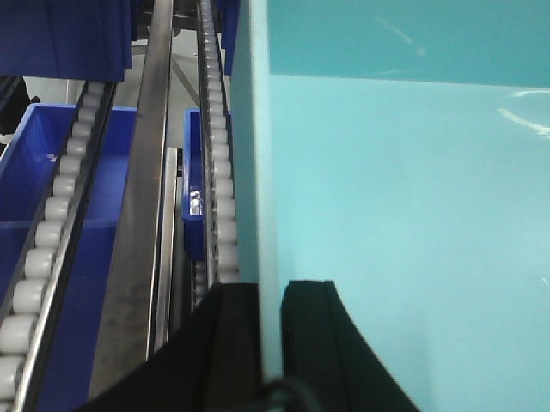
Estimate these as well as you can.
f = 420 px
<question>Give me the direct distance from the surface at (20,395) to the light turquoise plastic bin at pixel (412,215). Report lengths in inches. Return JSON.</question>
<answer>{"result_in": 11.5}</answer>
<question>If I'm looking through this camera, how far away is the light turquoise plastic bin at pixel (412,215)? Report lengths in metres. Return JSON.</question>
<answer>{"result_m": 0.214}</answer>
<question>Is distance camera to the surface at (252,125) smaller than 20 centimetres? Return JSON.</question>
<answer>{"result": true}</answer>
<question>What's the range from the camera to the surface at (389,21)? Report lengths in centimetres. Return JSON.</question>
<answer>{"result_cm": 22.9}</answer>
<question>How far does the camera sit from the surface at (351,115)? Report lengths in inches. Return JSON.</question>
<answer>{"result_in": 9.1}</answer>
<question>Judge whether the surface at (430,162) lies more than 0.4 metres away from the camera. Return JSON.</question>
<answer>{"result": false}</answer>
